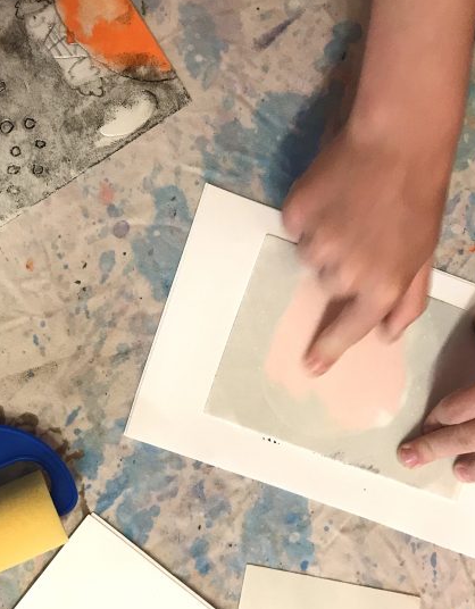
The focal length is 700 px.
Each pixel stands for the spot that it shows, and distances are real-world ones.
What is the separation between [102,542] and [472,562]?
30cm

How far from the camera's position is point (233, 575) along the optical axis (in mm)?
541

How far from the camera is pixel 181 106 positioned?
54 cm

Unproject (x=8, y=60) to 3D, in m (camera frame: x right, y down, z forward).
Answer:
(-0.17, -0.18, 0.52)

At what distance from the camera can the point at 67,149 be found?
53 centimetres

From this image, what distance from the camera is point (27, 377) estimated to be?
20.8 inches

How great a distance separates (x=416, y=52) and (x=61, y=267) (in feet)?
0.96

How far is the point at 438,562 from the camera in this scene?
1.83 ft

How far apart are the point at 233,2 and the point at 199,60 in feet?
0.17

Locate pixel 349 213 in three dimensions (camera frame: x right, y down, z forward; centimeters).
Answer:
(8, -6, 49)

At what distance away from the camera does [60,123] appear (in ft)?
1.72

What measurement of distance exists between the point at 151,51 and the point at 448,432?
0.37m

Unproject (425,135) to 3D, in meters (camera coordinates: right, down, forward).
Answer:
(0.13, -0.12, 0.49)

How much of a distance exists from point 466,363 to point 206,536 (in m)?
0.25

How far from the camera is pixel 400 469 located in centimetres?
55

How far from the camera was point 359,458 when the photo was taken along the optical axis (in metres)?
0.55

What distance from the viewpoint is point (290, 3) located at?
544 millimetres

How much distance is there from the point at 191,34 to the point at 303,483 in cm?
36
